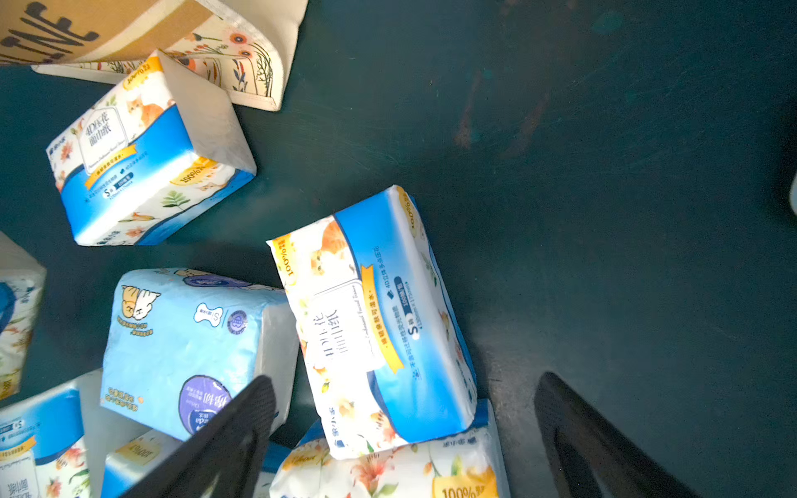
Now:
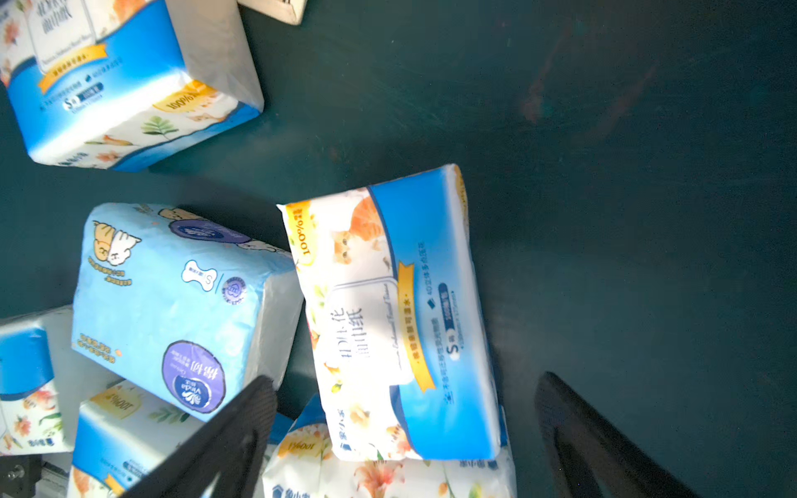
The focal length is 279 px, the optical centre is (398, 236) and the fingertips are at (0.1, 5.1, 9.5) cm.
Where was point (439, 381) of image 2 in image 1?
[406, 360]
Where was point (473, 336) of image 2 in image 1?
[429, 317]
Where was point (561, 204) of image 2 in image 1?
[502, 208]
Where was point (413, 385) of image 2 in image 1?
[386, 368]
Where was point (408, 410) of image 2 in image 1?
[385, 393]
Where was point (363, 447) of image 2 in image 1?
[353, 440]
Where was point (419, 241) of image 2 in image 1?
[374, 246]
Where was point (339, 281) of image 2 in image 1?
[317, 291]
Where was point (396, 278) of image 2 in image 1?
[360, 279]
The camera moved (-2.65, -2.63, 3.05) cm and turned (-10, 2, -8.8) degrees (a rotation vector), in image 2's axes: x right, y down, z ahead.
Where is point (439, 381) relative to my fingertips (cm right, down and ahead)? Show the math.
In image 1: (406, 360)
Lens distortion: small
Without the rotation = (406, 360) rotated by (10, -2, 8.8) degrees = (382, 305)
Parallax in y = 305 - 381 = -76 px
Pixels from centre = 305 - 236 = 69 px
Depth = (focal length · move down - pixels from centre · move ahead) / parallax = (279 · (-2.63) - 69 · 3.05) / (-76) = (-733.77 - 210.45) / (-76) = -944.22 / (-76) = 12.4 cm
Right of the camera ≈ 1.8 cm
Down from the camera ≈ 6.0 cm
Offset = (right, down, depth) - fingertips = (1.8, 6.0, 12.4) - (0.1, 5.1, 9.5) = (1.7, 0.9, 2.9) cm
Between the fingers? no
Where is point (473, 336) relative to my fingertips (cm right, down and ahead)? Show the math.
In image 1: (429, 317)
Lens distortion: small
Without the rotation = (429, 317) rotated by (10, -2, 8.8) degrees = (410, 269)
Parallax in y = 269 - 336 = -67 px
Pixels from centre = 269 - 236 = 33 px
Depth = (focal length · move down - pixels from centre · move ahead) / parallax = (279 · (-2.63) - 33 · 3.05) / (-67) = (-733.77 - 100.65) / (-67) = -834.42 / (-67) = 12.5 cm
Right of the camera ≈ 3.4 cm
Down from the camera ≈ 4.2 cm
Offset = (right, down, depth) - fingertips = (3.4, 4.2, 12.5) - (0.1, 5.1, 9.5) = (3.3, -0.9, 3.0) cm
Between the fingers? no
